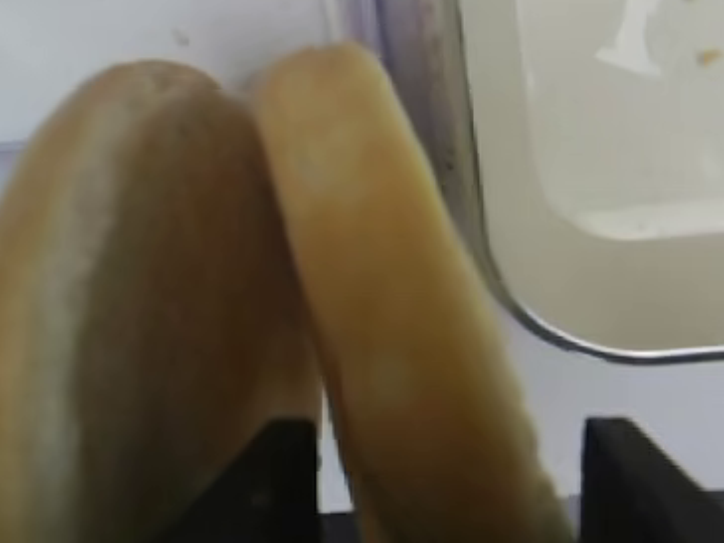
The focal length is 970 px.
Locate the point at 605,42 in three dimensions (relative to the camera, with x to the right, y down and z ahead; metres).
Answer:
(0.041, -0.038, 0.161)

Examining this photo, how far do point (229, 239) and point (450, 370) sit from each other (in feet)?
0.189

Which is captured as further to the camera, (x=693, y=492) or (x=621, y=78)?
(x=621, y=78)

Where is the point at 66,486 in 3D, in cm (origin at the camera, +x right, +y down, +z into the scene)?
(-2.9, 2.2, 10.1)

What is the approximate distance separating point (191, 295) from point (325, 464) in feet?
0.342

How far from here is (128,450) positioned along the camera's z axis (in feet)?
0.361

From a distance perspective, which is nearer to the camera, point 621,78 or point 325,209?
point 325,209

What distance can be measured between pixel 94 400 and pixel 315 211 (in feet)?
0.099

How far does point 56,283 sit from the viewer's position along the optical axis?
10.4 cm

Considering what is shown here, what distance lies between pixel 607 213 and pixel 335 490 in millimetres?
95

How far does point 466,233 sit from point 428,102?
0.083ft

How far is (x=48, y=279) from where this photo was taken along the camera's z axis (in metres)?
0.103

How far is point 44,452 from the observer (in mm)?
100

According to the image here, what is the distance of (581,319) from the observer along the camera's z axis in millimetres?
168

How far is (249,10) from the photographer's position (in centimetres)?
16.7

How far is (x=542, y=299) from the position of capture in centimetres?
16.8

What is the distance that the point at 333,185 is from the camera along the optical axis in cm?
10.2

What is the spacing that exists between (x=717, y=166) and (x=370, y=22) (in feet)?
0.218

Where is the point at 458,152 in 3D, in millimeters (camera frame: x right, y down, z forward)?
(17, -21, 173)

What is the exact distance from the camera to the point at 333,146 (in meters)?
0.105

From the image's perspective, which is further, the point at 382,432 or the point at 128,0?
the point at 128,0
